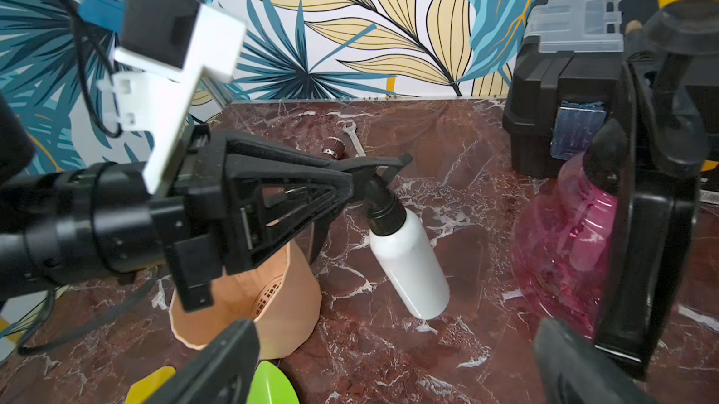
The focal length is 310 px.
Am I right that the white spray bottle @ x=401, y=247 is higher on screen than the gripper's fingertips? yes
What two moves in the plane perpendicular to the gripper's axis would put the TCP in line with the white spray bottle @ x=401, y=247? 0.3 cm right / 8.8 cm down
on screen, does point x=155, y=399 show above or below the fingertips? below
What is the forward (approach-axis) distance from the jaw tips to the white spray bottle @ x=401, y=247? 13.5 cm
